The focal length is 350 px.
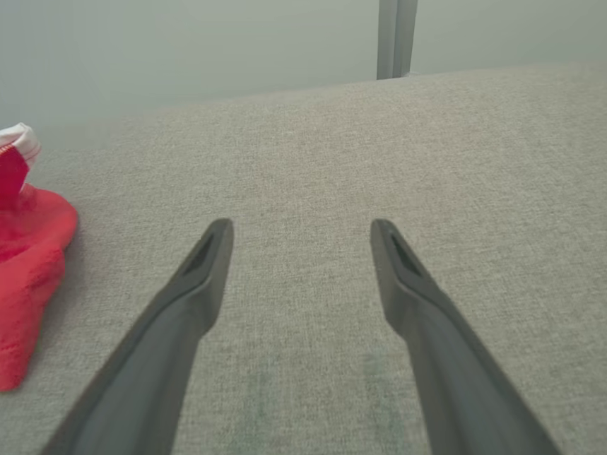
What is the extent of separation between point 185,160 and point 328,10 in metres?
0.416

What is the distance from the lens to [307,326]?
0.505 ft

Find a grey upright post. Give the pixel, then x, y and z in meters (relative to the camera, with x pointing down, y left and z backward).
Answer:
[398,20], at (-0.332, -0.153, -0.546)

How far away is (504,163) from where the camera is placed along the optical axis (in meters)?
0.218

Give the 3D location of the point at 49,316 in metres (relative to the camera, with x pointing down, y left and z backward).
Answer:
(0.045, 0.127, -0.169)

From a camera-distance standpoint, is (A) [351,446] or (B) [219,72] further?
(B) [219,72]

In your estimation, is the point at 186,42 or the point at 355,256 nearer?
the point at 355,256

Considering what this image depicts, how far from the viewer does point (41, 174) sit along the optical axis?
0.265m

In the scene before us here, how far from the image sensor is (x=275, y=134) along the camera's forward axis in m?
0.274

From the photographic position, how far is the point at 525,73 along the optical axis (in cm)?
32.6

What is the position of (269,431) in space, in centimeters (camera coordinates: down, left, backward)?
(7.4, 1.2, -12.8)

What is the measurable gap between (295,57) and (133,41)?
0.850 feet

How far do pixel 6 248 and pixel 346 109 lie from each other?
0.252 m

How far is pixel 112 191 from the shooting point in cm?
23.8

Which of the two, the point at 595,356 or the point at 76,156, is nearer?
the point at 595,356

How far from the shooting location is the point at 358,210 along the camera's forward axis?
20.0 cm

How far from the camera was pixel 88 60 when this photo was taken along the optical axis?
1.748 feet

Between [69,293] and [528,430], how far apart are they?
199 mm
